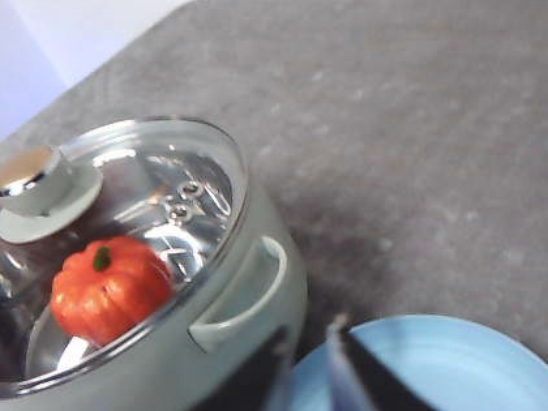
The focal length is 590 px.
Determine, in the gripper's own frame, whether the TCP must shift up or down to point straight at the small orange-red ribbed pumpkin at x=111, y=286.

Down.

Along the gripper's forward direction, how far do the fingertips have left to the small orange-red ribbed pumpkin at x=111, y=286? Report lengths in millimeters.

Approximately 238 mm.

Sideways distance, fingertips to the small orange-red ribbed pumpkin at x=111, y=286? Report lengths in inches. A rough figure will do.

5 in left.

